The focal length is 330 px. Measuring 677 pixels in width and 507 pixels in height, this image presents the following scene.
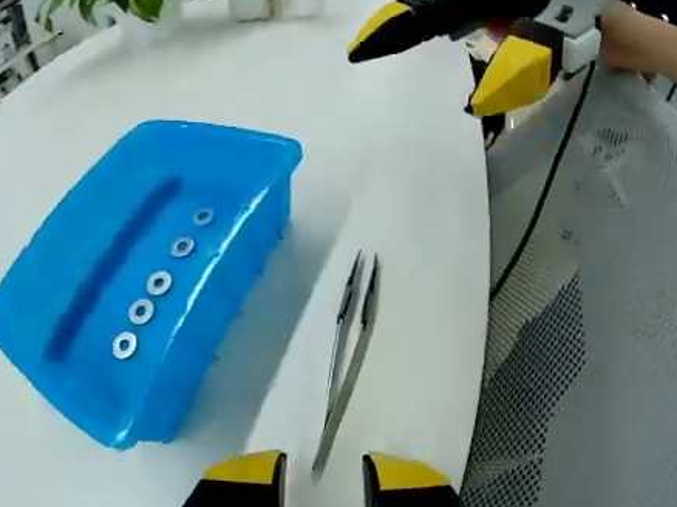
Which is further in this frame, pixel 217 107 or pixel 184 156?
pixel 217 107

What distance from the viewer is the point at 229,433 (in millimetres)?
126

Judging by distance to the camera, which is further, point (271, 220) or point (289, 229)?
point (289, 229)

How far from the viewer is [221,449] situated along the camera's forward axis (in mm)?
122

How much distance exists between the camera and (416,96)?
33.3 centimetres

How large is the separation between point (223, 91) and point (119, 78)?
9.05 inches

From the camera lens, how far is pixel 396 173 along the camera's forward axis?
24.1cm

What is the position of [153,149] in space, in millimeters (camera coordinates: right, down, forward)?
(-122, -74, 186)

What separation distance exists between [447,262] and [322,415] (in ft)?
0.388

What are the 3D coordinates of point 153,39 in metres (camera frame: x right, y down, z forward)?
(-0.362, -0.450, 0.477)

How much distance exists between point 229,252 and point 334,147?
156mm

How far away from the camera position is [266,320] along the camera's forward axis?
162 millimetres

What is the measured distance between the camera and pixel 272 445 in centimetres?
12.5

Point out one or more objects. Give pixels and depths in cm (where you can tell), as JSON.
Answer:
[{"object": "tweezers", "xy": [347, 359], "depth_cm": 15.4}, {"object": "mesh chair", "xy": [636, 359]}, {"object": "blue container", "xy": [203, 342], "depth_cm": 12.8}]

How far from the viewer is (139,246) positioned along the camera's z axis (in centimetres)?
17.9

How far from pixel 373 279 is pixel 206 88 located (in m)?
0.296

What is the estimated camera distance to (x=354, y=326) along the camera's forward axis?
0.164 m

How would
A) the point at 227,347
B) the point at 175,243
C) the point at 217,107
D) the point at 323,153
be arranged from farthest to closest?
the point at 217,107, the point at 323,153, the point at 175,243, the point at 227,347
